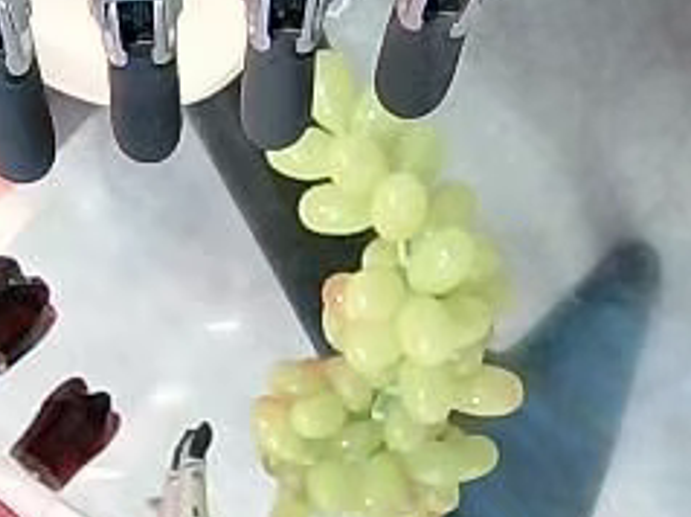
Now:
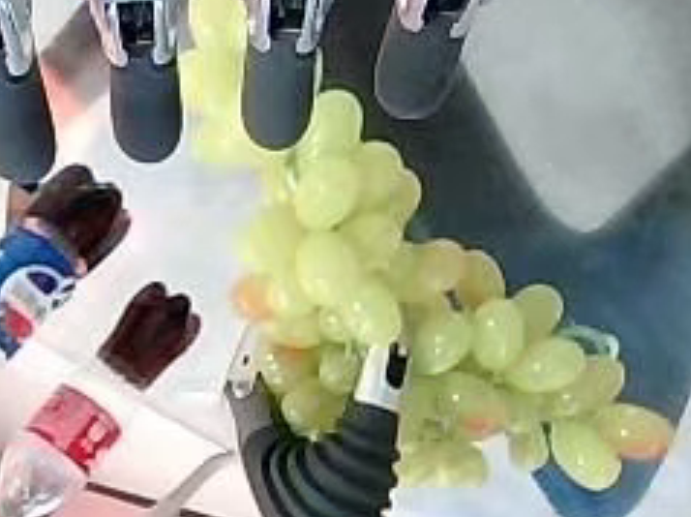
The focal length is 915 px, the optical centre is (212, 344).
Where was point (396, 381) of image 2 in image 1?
moved
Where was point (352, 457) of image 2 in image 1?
moved
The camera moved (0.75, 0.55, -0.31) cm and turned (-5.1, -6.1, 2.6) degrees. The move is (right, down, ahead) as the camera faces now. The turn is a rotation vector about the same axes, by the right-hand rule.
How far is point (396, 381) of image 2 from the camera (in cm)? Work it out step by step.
In image 1: it moved, so can't triangulate
Depth by eye ≈ 35.7 cm
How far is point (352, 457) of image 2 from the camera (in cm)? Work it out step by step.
In image 1: it moved, so can't triangulate
Depth by eye ≈ 36.0 cm
